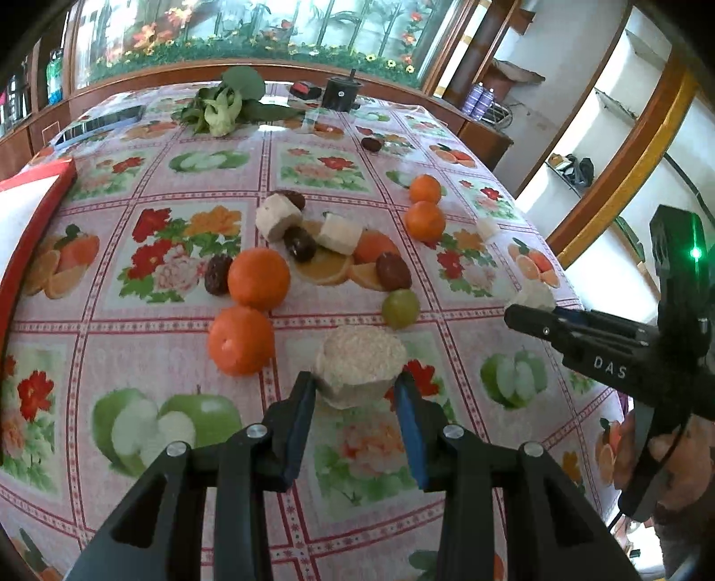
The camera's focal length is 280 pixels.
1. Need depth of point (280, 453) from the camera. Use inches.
Its depth is about 2.7 inches.
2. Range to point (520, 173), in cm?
119.7 centimeters.
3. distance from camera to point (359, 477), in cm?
I'd say 11.7 centimeters.
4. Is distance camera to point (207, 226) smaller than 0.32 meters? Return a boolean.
true
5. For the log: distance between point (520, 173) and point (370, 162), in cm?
It comes to 140.4 centimeters.
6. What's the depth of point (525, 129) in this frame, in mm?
Roughly 1094 millimeters from the viewpoint.
